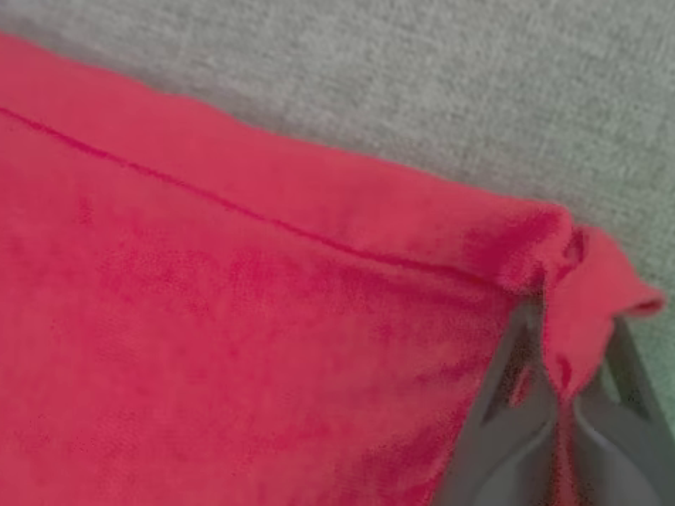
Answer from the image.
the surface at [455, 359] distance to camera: 9 centimetres.
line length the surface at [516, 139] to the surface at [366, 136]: 2 centimetres.
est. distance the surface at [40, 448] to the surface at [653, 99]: 10 centimetres.
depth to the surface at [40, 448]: 11 centimetres.
